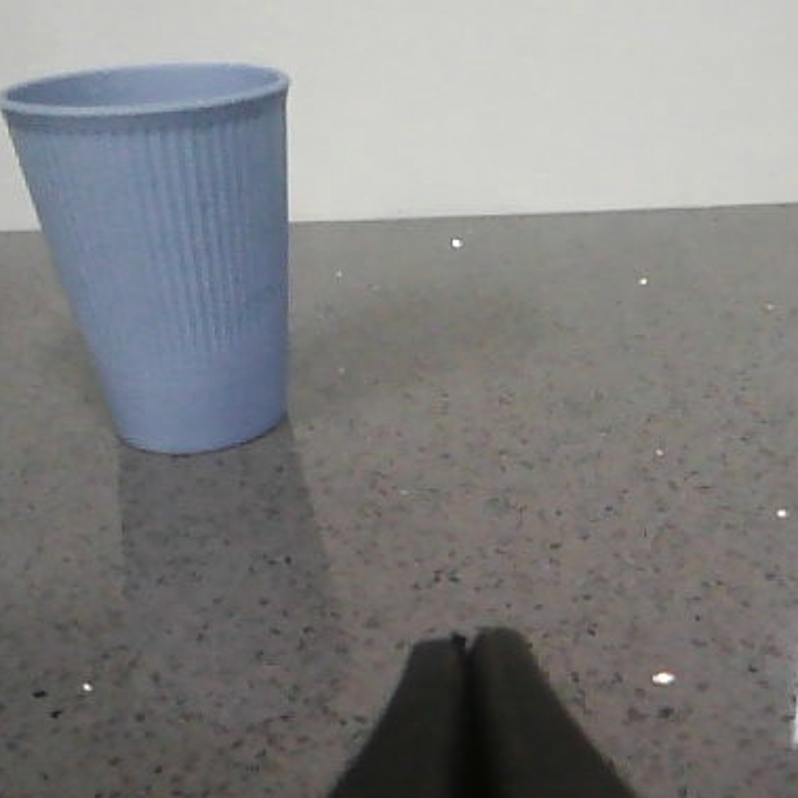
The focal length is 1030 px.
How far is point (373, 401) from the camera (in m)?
0.357
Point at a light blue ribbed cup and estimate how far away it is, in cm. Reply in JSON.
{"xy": [154, 167], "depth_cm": 27.2}
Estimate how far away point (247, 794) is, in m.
0.199
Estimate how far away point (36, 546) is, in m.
0.280
